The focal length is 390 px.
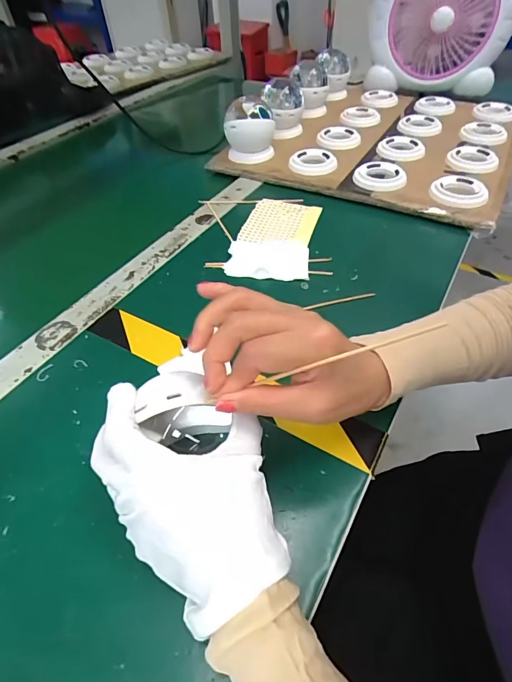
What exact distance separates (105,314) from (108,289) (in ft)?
0.121

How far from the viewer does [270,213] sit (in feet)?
1.764

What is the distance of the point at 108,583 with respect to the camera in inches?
9.82

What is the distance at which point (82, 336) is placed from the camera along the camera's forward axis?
39.4 cm

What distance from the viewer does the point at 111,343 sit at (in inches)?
15.13

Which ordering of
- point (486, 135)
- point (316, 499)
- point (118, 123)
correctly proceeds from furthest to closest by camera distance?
point (118, 123) → point (486, 135) → point (316, 499)

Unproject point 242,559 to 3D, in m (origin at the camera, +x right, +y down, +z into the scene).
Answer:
(-0.007, 0.110, 0.198)

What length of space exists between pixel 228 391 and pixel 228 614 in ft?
0.358

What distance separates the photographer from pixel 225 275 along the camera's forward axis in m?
0.452

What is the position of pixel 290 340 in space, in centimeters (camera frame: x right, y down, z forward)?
(1.9, 0.0, 21.7)

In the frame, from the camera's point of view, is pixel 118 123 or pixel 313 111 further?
pixel 118 123

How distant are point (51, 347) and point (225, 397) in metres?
0.242

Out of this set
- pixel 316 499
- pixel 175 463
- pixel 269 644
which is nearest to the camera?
pixel 269 644

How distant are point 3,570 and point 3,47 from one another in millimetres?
1038

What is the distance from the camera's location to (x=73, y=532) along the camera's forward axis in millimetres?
267

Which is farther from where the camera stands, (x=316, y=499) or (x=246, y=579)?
(x=316, y=499)

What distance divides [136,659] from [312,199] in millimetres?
536

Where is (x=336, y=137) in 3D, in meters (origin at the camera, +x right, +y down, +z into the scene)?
(0.137, -0.346, 0.672)

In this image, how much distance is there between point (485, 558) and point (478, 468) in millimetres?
184

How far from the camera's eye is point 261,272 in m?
0.445

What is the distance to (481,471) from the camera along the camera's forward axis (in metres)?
0.477

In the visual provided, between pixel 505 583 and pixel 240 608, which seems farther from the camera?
pixel 505 583

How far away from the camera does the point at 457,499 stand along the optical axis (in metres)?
0.469
